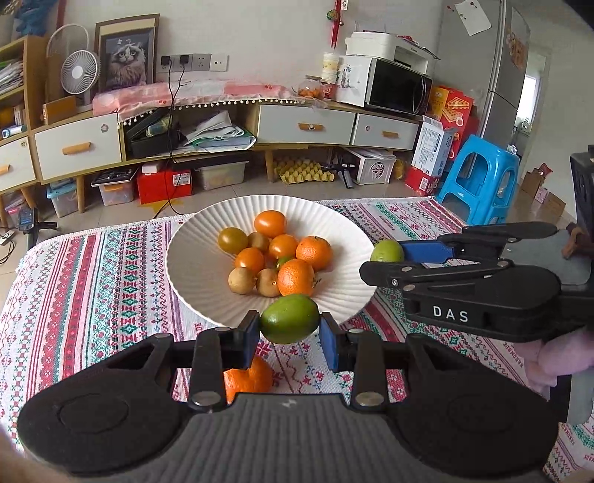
> I want to know how far the white ribbed plate at pixel column 193, row 267 is from the camera. Roughly is fine.
The camera is 254 mm from the white ribbed plate at pixel column 193, row 267.
> Measure the point at column 500, row 359 to the green fruit at pixel column 290, row 319, straight line. Roughly is fine.
Somewhere around 268 mm.
> So how far away from us is the green fruit at pixel column 290, row 319 in this picture? Roughly is fine.
It's roughly 142 mm from the lens.
